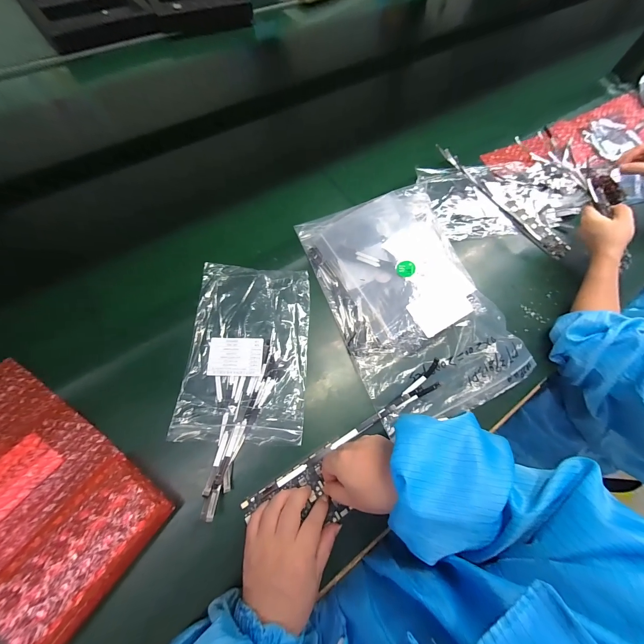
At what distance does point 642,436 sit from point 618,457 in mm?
162

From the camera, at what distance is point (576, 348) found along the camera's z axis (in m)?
0.371

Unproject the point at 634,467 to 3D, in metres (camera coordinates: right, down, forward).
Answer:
(0.497, 0.231, 0.444)

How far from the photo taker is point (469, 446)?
0.803 feet

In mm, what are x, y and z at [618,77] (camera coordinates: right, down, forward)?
(721, -595, 679)

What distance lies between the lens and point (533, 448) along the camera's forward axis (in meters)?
0.535

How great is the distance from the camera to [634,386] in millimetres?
328

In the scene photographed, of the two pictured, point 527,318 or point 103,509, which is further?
point 527,318

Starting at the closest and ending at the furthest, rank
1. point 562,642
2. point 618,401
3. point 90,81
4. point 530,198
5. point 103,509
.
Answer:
point 562,642
point 103,509
point 618,401
point 530,198
point 90,81

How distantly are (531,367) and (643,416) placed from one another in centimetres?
11.5

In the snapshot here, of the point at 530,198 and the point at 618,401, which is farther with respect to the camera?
the point at 530,198

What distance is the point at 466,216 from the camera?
48.7 centimetres

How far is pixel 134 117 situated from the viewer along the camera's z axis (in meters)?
0.807

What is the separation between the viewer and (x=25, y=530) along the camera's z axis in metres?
0.289

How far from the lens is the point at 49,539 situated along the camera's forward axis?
271mm

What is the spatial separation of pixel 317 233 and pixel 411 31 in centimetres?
112.0

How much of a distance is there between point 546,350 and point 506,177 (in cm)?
33.5

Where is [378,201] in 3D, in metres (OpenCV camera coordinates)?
(0.088, -0.187, 0.434)

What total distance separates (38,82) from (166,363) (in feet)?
5.078

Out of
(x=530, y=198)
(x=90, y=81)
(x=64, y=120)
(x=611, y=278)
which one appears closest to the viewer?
(x=611, y=278)

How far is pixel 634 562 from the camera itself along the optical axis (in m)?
0.171

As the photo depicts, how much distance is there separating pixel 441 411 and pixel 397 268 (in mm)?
200

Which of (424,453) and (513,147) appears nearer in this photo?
(424,453)
